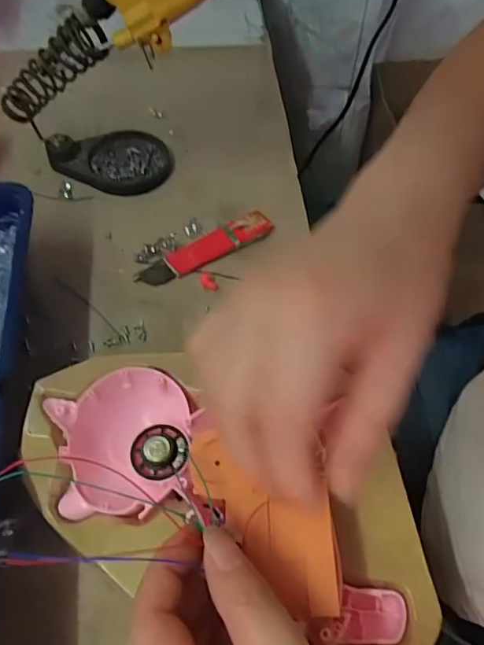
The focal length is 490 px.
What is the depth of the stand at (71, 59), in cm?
35.0
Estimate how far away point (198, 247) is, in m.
0.348
